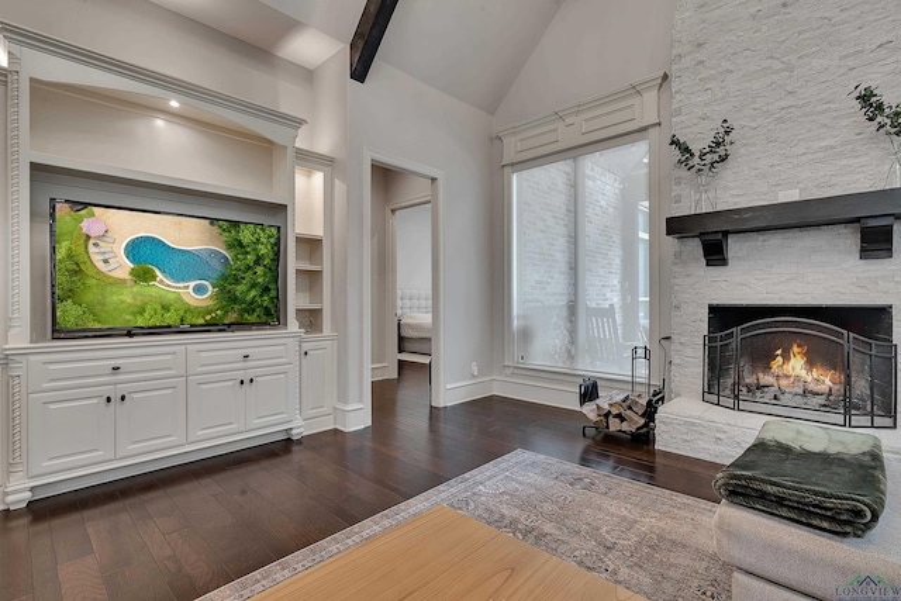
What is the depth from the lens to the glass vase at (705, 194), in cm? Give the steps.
Edges: (701, 172), (704, 211)
Physical size parallel to the image plane ≈ 31.5 cm
Size in pixels = √((704 − 701)² + (211 − 172)²) = 39 px
Focal length ≈ 440 px
Depth = focal length × physical size ÷ size in pixels = 440 × 31.5 ÷ 39 = 355.4 cm
